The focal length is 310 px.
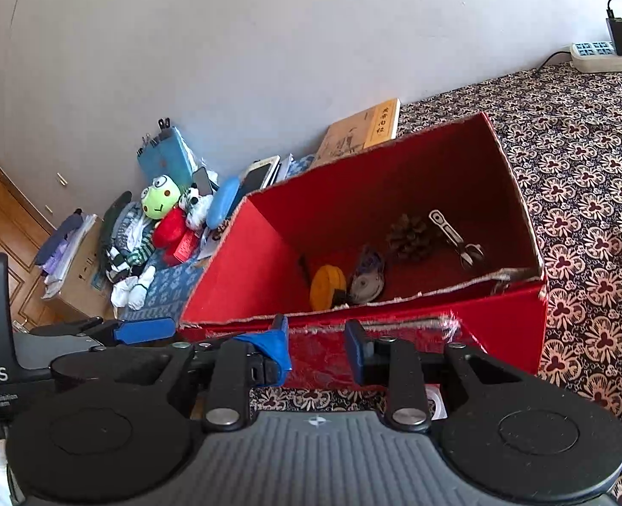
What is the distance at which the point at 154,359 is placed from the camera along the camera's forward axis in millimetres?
76

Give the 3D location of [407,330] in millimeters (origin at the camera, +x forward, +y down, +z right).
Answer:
(155, 39, 49)

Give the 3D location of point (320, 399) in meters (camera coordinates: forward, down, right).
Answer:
(0.285, 0.142, 0.008)

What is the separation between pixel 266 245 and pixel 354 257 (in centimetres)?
11.0

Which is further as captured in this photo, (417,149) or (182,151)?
(182,151)

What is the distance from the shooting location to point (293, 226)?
398mm

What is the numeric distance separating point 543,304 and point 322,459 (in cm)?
13.7

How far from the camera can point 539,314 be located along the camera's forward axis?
13.1 cm

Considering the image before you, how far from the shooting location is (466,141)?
0.251 m

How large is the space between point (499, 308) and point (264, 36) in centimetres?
68.6

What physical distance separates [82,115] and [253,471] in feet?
4.261

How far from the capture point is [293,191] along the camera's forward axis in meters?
0.354

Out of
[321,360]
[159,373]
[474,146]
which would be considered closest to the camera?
[159,373]

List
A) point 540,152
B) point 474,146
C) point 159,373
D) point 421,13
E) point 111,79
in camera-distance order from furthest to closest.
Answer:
point 111,79
point 421,13
point 540,152
point 474,146
point 159,373

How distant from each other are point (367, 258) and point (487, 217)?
0.144m

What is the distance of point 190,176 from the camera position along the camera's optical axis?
0.826 meters

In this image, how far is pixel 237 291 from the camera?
0.338 m

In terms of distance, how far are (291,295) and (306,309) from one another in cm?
3.9

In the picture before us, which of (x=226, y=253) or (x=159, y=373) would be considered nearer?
(x=159, y=373)

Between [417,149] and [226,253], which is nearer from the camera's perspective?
[417,149]

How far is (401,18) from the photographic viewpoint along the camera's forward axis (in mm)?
467

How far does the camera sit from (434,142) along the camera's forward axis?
26.5 centimetres

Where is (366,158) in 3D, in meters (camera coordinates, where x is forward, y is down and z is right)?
(0.299, -0.092, 0.054)
